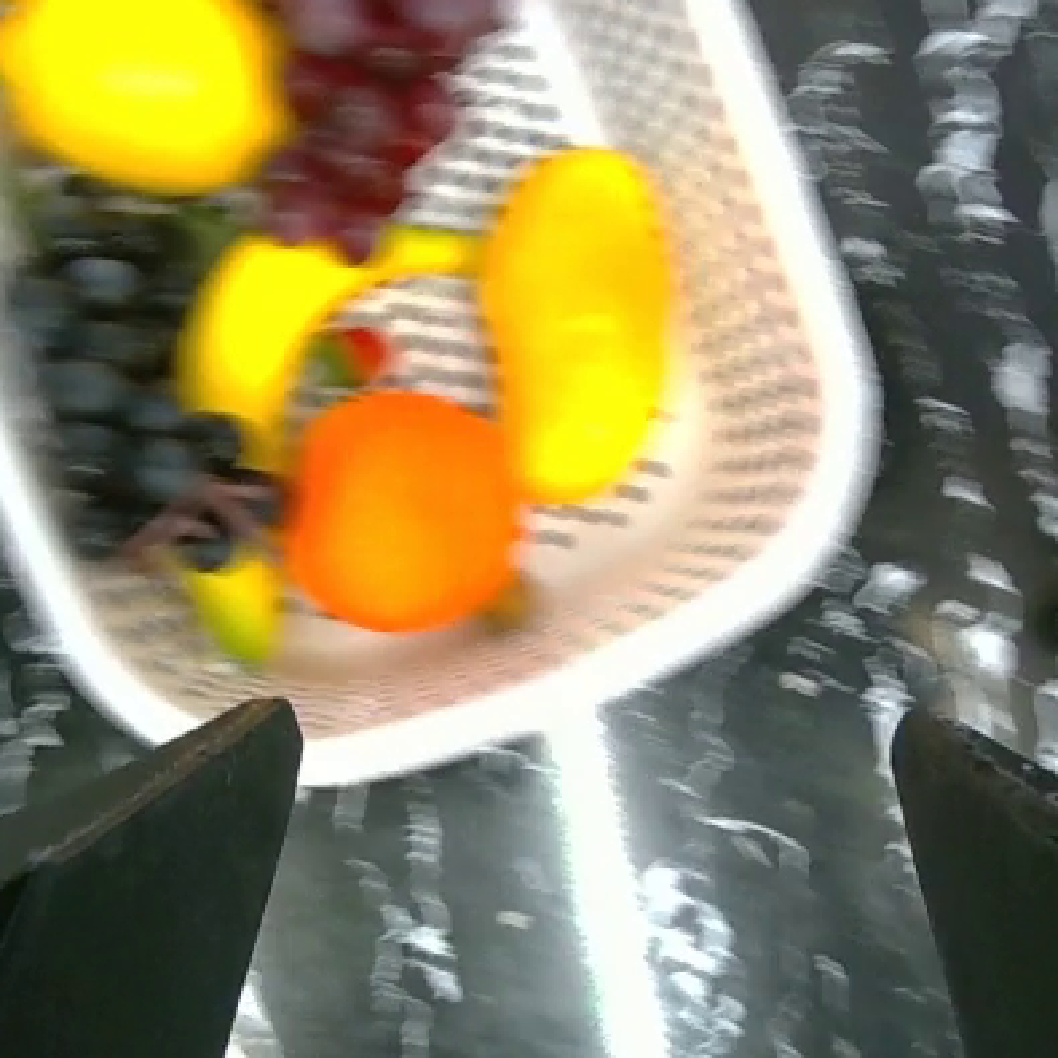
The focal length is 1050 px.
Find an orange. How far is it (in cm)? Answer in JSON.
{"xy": [403, 510], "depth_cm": 29.5}
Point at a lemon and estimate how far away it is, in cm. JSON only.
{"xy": [135, 68], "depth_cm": 29.9}
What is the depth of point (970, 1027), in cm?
12.1
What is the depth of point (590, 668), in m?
0.30
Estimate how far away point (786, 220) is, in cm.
31.4
